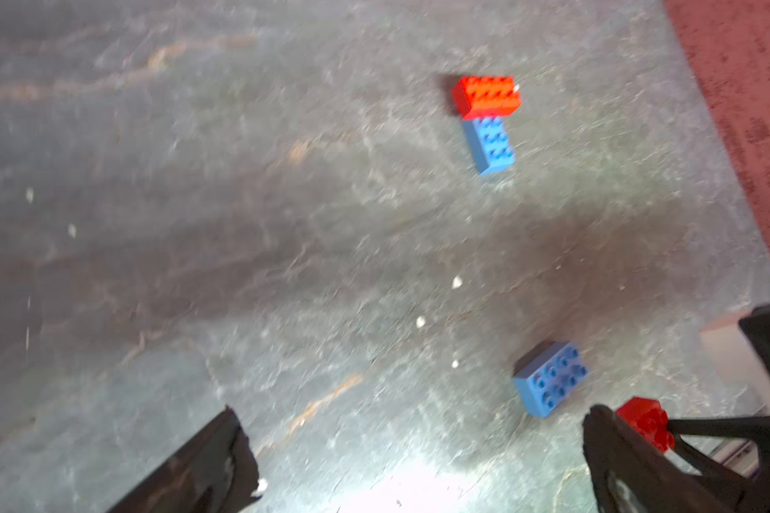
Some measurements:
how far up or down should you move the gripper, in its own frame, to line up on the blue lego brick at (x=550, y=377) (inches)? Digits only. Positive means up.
-6.0
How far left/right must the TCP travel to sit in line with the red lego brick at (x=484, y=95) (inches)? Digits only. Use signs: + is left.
-2.7
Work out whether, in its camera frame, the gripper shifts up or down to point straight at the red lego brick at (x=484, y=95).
up
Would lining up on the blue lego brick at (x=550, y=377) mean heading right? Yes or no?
Yes
